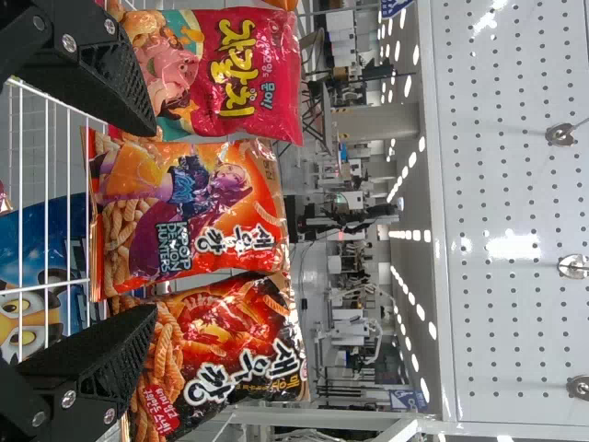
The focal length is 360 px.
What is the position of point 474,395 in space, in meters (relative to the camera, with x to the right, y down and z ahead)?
(0.195, 0.197, 0.399)

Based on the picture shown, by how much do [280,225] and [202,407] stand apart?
0.21 metres

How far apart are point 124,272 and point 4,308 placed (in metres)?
0.16

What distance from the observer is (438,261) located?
418mm

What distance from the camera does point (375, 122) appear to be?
6.03 metres

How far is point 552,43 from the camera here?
0.40 m

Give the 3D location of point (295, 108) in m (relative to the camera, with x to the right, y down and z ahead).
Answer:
(-0.003, -0.137, 0.449)

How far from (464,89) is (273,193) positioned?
0.839ft

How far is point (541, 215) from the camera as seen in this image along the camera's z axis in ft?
1.29

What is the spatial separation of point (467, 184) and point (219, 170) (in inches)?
11.14

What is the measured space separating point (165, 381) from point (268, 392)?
4.51 inches

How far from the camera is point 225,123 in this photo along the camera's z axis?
42.4 cm

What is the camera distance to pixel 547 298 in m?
0.39

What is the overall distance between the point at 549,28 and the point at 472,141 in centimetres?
15.0

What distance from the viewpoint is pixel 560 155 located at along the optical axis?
0.39 m

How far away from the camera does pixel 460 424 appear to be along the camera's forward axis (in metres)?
0.40

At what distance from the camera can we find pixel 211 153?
0.41 meters

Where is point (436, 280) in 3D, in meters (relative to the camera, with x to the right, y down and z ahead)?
(0.159, 0.071, 0.417)
